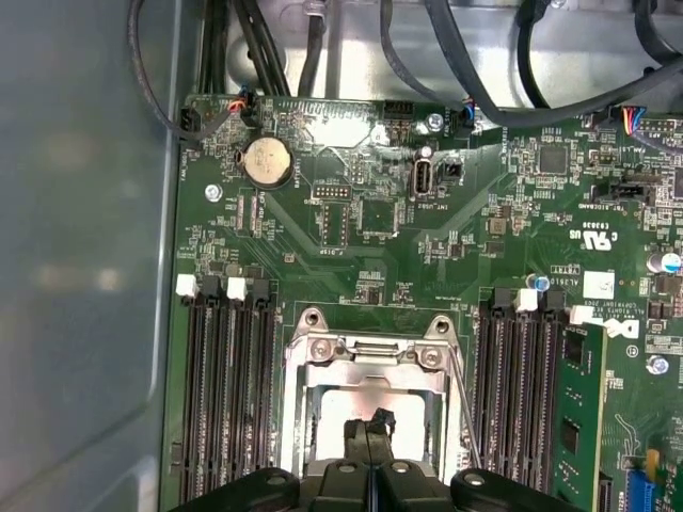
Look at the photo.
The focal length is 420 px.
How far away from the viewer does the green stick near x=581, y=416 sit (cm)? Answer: 15.9cm
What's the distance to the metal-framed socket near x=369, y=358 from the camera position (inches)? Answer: 7.0in
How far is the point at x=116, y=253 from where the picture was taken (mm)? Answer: 147mm
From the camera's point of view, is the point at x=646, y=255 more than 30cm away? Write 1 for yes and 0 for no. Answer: 0
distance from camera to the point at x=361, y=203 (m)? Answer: 0.185m
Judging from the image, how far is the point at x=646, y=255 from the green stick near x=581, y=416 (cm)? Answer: 7.8cm
